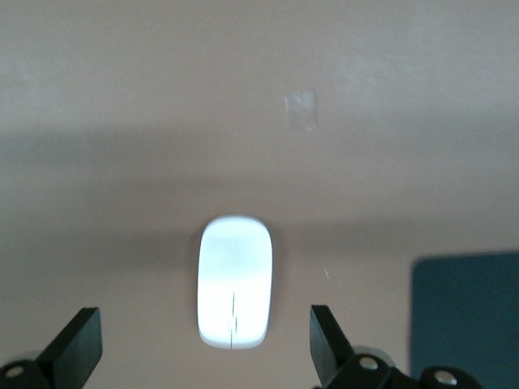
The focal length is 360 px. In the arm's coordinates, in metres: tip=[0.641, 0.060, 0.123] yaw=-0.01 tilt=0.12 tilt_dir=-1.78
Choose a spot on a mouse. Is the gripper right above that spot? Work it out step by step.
Mouse: pixel (235, 286)
Where the gripper would land: (220, 224)
Error right in the picture ≈ 0.012 m
Error up in the picture ≈ -0.052 m
Picture right, in the arm's axes = (cos(yaw), sin(yaw)) = (cos(-0.01), sin(-0.01)) = (1.000, -0.010)
Picture up, in the arm's axes = (-sin(yaw), cos(yaw)) = (0.010, 1.000)
Move = error right * picture right + error up * picture up = 0.012 * (1.000, -0.010) + (-0.052) * (0.010, 1.000) = (0.011, -0.052) m
Goal = tip + move = (0.641, 0.060) + (0.011, -0.052) = (0.652, 0.008) m
Distance to move = sqrt(0.011^2 + (-0.052)^2) = 0.053 m
Lined up (within 0.02 m)? 0.053 >= 0.02, so no
